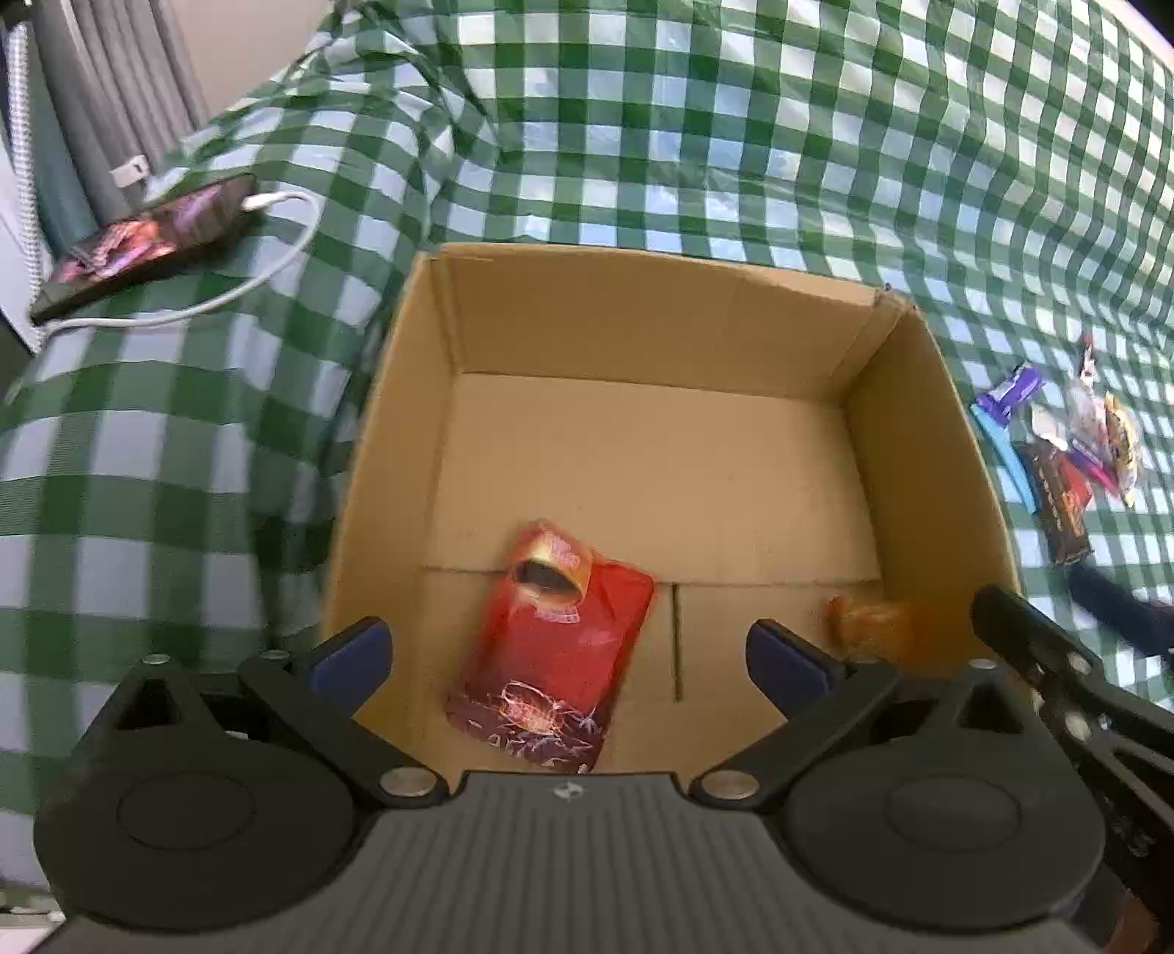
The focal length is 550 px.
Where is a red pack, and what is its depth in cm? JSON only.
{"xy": [564, 617], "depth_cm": 26.6}
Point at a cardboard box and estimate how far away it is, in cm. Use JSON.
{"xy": [764, 439], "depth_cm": 33.3}
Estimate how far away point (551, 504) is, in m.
0.304
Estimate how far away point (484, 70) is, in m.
0.394
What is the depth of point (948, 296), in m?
0.454
